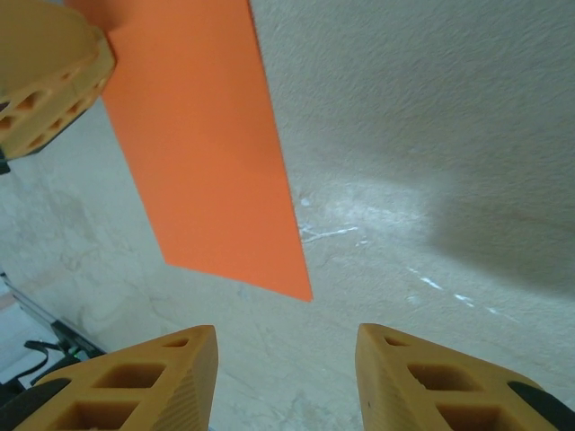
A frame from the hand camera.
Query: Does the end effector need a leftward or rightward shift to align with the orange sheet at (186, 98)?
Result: left
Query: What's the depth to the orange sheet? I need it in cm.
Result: 13.7
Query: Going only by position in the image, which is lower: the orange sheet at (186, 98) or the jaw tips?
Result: the jaw tips
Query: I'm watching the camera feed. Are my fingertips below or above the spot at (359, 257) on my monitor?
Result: below
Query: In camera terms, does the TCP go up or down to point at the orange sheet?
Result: up
